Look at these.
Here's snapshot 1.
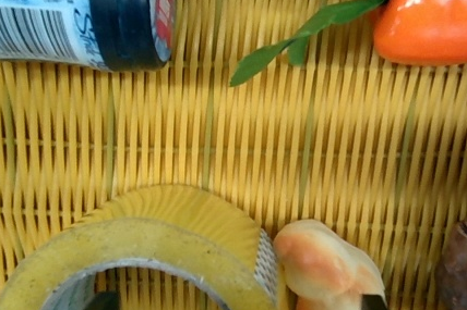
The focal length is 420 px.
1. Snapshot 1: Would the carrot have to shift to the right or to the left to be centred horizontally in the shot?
left
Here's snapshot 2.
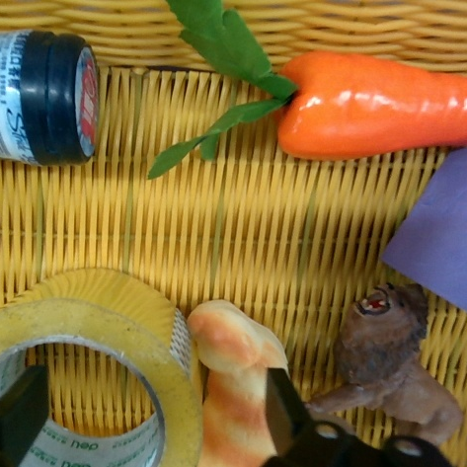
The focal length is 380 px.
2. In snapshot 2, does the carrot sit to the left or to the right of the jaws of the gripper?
right
